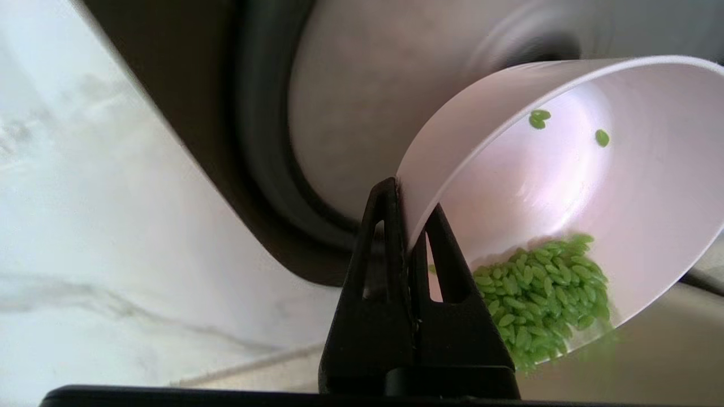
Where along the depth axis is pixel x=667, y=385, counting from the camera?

around 259 mm

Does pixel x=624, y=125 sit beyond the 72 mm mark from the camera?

yes

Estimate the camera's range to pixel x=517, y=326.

around 178 mm

